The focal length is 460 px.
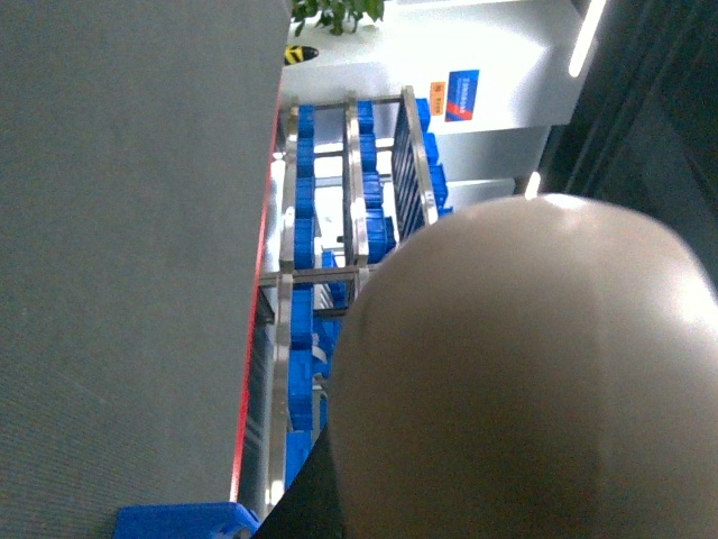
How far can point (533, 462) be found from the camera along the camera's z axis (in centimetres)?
6.6

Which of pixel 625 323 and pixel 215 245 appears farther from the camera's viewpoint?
pixel 215 245

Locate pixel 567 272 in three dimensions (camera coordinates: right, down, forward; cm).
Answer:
(3.1, -0.1, 7.1)

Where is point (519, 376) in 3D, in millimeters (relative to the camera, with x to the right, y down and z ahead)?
(22, 14, 68)

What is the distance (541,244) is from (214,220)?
1.664ft

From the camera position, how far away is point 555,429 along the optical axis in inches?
2.59

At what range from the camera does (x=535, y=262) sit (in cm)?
7.2

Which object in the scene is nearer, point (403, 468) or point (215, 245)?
point (403, 468)

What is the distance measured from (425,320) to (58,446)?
26.9cm

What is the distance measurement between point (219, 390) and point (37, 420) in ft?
0.846

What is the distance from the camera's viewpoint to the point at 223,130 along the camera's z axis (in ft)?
1.960

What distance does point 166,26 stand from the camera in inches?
17.63

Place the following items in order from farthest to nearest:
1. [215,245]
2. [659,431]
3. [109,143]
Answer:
[215,245] → [109,143] → [659,431]

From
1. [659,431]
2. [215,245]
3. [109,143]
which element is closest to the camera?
[659,431]

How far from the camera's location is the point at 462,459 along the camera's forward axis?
0.233 ft

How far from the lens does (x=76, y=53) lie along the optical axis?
0.990ft

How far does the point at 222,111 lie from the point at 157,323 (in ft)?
1.136

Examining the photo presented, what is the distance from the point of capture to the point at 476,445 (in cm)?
7.0

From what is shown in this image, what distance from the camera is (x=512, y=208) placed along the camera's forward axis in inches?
3.25

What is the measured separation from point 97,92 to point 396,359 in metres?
0.347

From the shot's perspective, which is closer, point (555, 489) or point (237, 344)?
point (555, 489)

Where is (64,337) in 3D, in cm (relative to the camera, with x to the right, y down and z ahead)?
(-18.0, 3.4, 26.4)

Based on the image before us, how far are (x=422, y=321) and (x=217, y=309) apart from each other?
1.547ft
